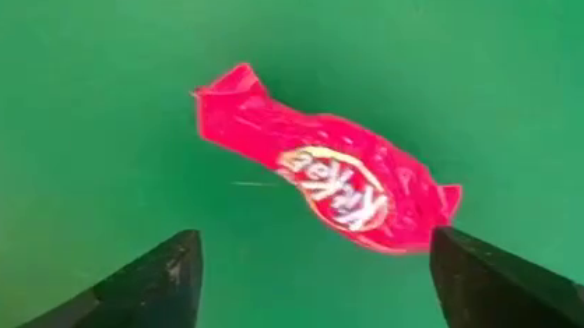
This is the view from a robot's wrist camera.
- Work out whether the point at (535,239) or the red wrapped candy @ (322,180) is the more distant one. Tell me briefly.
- The point at (535,239), I'd say.
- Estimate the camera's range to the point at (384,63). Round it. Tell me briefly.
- I'd estimate 14 centimetres.
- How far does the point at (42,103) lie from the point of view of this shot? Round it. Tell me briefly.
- About 15 centimetres from the camera.
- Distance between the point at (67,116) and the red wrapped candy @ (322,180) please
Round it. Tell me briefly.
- Roughly 9 centimetres in a straight line.
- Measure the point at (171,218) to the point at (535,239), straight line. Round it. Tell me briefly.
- I'd say 12 centimetres.
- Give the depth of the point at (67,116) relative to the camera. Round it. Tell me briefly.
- The point at (67,116) sits about 15 centimetres away.
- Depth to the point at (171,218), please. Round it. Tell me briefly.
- Somewhere near 15 centimetres.
